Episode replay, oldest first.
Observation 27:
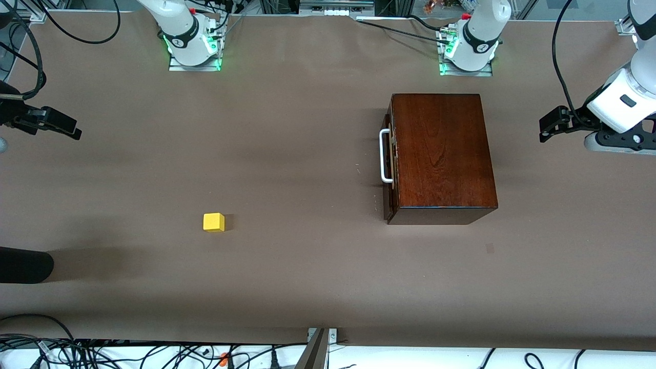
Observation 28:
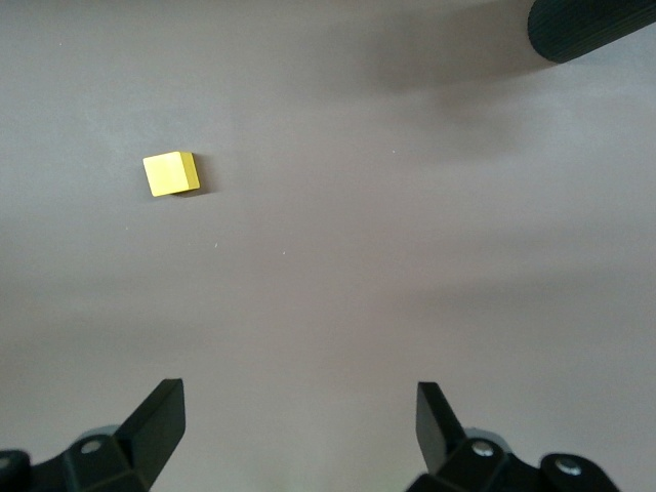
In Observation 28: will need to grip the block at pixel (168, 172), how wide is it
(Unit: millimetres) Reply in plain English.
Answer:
Measured across, the block at pixel (168, 172) comes to 62 mm.
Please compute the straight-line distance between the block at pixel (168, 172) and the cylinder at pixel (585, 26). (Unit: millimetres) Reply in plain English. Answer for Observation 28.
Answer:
The estimated distance from the cylinder at pixel (585, 26) to the block at pixel (168, 172) is 493 mm.
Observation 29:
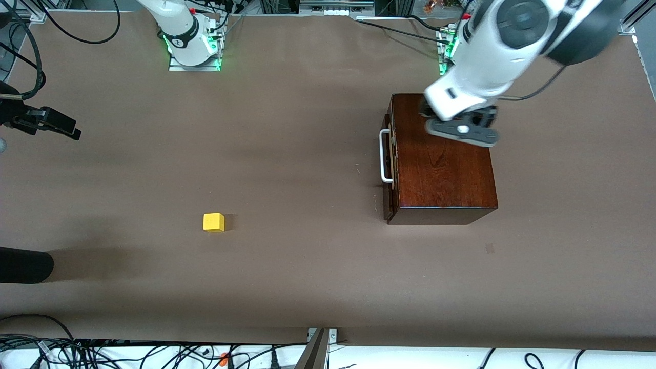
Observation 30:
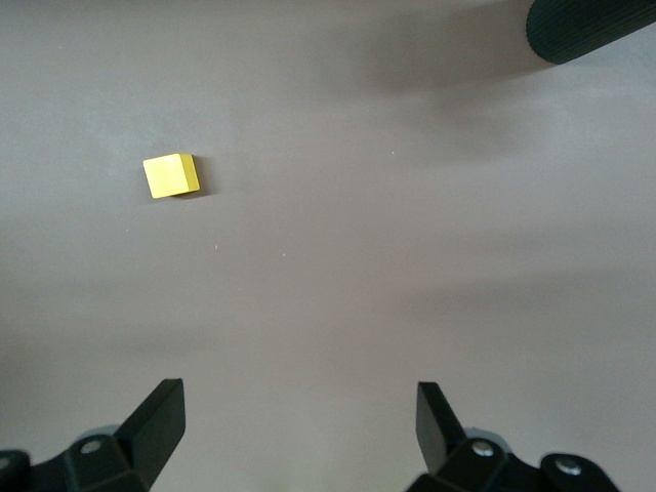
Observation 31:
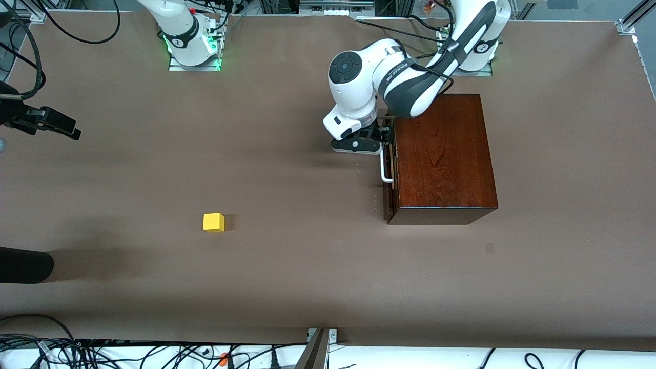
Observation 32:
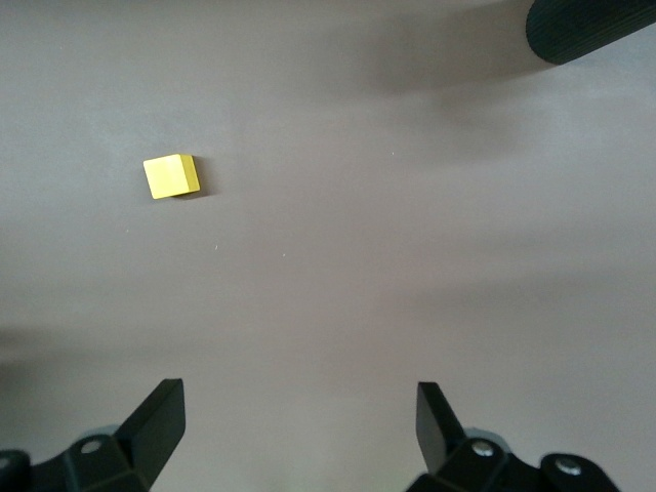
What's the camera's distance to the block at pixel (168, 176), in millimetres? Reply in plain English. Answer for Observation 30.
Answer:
The estimated depth of the block at pixel (168, 176) from the camera is 506 mm.
